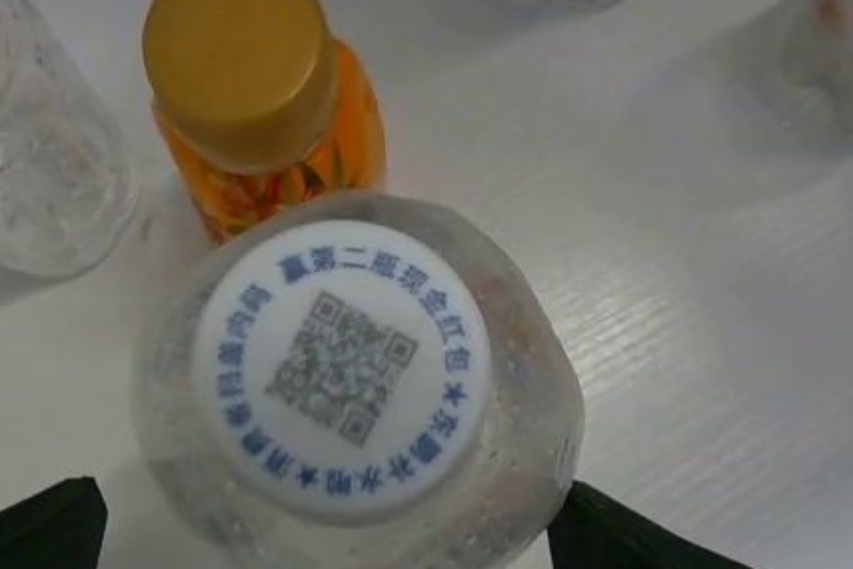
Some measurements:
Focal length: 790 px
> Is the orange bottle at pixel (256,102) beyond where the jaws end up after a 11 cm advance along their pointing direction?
No.
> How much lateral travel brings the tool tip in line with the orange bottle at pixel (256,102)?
Left: 1.2 cm.
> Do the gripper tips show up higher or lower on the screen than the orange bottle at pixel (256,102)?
Lower.
